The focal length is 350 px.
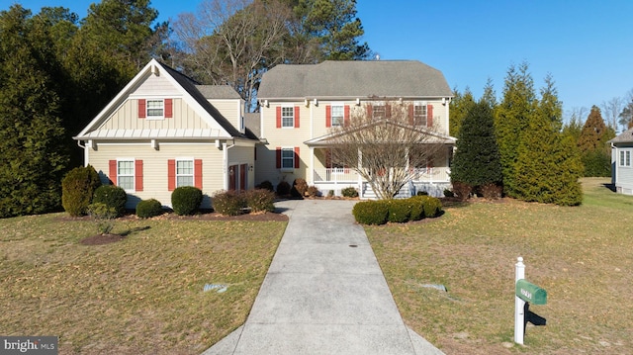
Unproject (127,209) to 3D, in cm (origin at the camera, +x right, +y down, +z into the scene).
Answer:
(-867, 145, 1592)

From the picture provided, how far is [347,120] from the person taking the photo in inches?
623

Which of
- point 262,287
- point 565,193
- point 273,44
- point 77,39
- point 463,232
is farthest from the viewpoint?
point 273,44

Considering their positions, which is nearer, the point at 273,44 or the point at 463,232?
the point at 463,232

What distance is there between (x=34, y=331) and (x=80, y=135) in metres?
12.5

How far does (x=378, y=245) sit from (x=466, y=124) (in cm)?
1272

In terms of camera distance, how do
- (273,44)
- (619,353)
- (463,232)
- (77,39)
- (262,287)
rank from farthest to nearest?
(273,44) → (77,39) → (463,232) → (262,287) → (619,353)

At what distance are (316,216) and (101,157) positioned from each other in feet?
33.9

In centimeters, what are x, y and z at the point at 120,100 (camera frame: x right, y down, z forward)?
(-902, -355, 1598)

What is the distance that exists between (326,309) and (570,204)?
17.3m

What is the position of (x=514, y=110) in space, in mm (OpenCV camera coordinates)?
(11440, -3880, 20062)

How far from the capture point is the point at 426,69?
24703 millimetres

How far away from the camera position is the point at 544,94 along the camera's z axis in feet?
71.8

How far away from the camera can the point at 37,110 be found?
16359 mm

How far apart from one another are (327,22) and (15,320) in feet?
126

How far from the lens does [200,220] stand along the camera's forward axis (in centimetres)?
1416

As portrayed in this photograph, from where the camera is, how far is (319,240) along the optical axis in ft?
35.3

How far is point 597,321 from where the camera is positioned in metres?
5.77

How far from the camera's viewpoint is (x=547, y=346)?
4.91m

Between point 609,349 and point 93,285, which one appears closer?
point 609,349

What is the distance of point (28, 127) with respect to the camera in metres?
16.1

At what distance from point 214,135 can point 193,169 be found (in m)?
1.92
